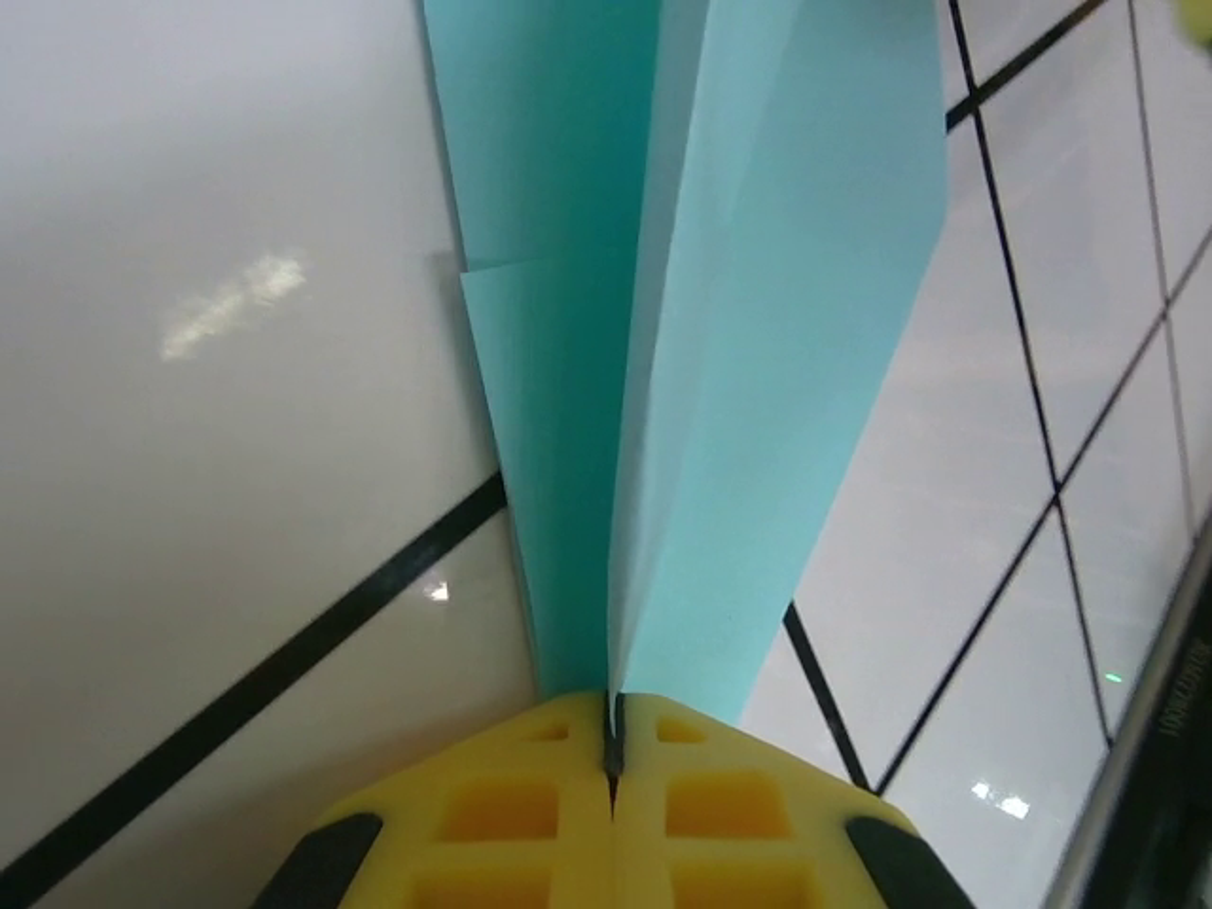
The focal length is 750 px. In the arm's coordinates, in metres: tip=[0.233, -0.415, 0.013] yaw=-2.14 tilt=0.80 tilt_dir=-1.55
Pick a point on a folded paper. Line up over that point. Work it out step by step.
Folded paper: pixel (758, 341)
Spot straight below the gripper: (589, 720)
Offset right in the image ≈ 0.034 m
Offset up in the image ≈ 0.050 m
Image right, in the arm's axes = (cos(yaw), sin(yaw)) = (cos(-2.14), sin(-2.14)) = (-0.539, -0.842)
Image up, in the arm's axes = (-sin(yaw), cos(yaw)) = (0.842, -0.539)
Move = offset right * image right + offset up * image up = 0.034 * (-0.539, -0.842) + 0.050 * (0.842, -0.539) = (0.024, -0.056) m
New position = tip + move = (0.233, -0.415) + (0.024, -0.056) = (0.257, -0.471) m
Length of the move = sqrt(0.024^2 + (-0.056)^2) = 0.061 m
Lined up before the move (within 0.02 m)? 0.061 >= 0.02, so no
